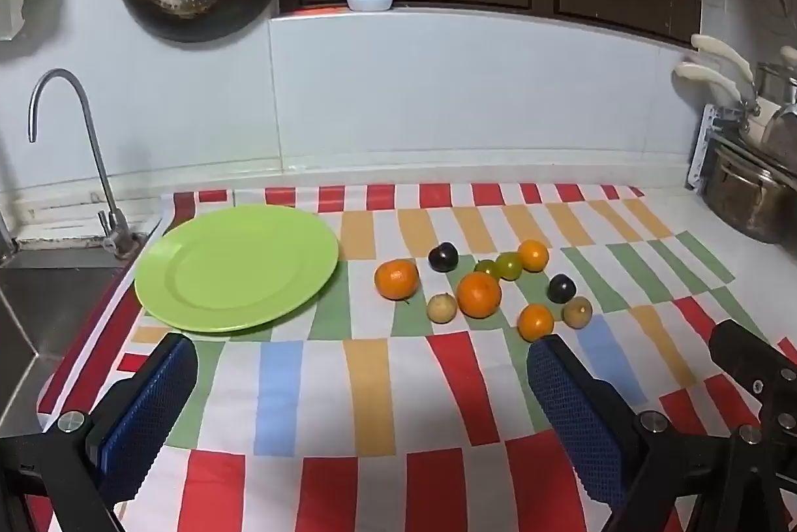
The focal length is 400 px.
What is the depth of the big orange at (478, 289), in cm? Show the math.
Actual size: about 4.1 cm
Edge pixels: (478, 271), (478, 318)
Size in pixels = 318 - 271 = 47 px
Distance from the camera = focal length * actual size / size in pixels = 400 * 4.1 / 47 = 34.9 cm
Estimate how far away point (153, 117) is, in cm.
48.5
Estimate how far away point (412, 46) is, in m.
0.465
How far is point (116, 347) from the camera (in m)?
0.309
